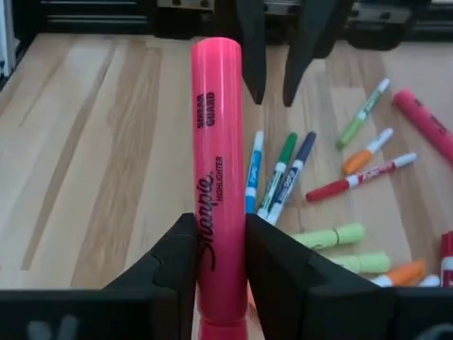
Is the pink highlighter at pixel (217, 150) positioned less than 4 centimeters from the arm's fingertips? Yes
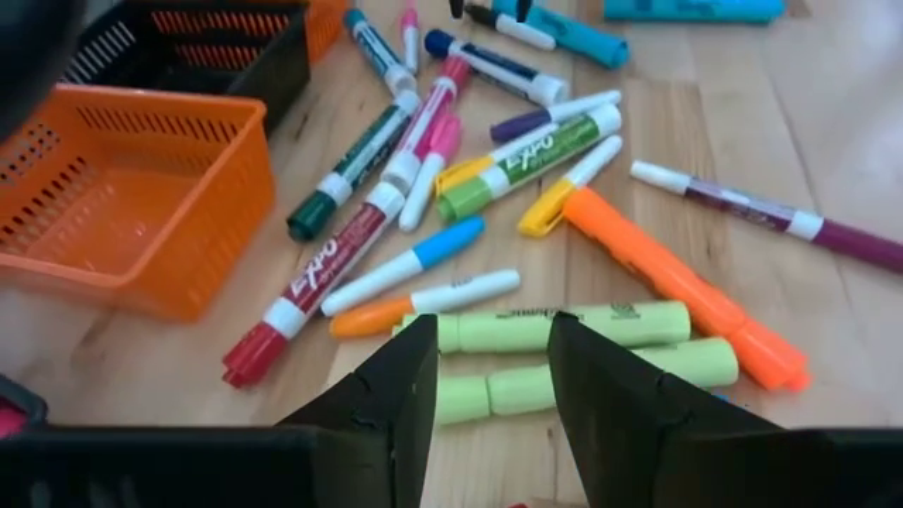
Is the pale green marker at pixel (621, 325) positioned less than 20 centimeters from the arm's fingertips? Yes
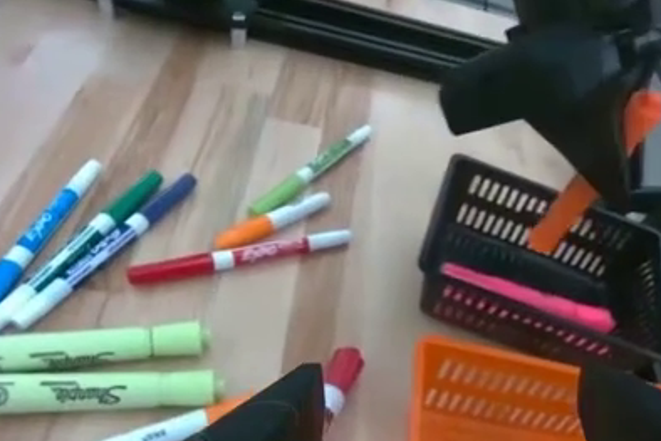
Is the orange marker at pixel (581, 191) positioned less than 10 centimeters from the arm's fingertips? No
